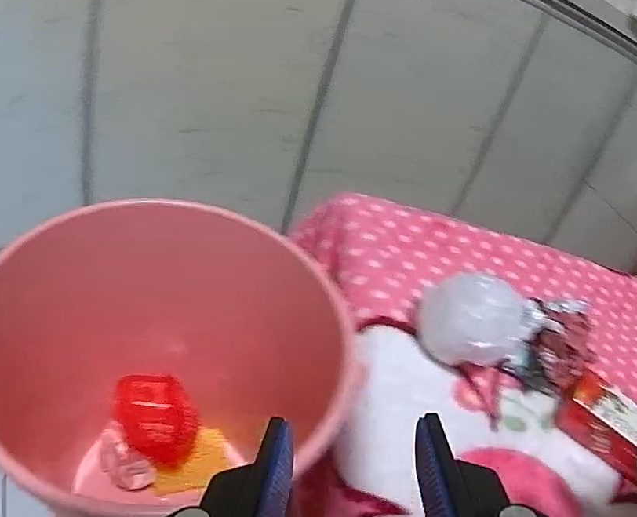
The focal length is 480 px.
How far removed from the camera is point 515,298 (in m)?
0.266

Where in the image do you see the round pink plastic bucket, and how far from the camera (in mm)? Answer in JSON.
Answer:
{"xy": [150, 358], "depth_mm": 387}

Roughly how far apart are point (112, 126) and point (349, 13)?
1.407ft

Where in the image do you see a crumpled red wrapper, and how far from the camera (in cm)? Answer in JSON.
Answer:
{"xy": [154, 409], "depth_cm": 36.2}

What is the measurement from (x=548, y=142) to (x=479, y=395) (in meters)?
0.954

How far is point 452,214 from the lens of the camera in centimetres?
110.2

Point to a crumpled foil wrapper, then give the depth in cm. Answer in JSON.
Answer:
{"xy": [554, 338], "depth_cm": 26.0}

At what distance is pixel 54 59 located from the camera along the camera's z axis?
629 mm

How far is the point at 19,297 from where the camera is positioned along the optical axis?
0.262 m

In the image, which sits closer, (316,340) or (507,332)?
(507,332)

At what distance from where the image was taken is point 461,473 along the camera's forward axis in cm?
9.0

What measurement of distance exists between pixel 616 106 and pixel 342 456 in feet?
3.835

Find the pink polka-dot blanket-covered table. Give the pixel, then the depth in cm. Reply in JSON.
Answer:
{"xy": [518, 263], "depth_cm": 38.3}

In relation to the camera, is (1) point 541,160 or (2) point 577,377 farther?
(1) point 541,160

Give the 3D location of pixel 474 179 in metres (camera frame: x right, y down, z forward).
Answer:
(0.347, -0.184, 1.045)

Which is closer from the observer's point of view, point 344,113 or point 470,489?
point 470,489

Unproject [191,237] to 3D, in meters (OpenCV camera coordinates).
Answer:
(-0.089, -0.016, 0.334)

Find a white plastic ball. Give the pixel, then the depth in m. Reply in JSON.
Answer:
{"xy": [471, 318], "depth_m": 0.251}

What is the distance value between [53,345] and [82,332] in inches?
1.12

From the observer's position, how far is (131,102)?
28.48 inches

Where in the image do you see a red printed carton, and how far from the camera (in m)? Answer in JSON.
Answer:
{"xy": [605, 420], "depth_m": 0.240}

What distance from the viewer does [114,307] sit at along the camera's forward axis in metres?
0.345

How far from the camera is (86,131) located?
72.7 cm
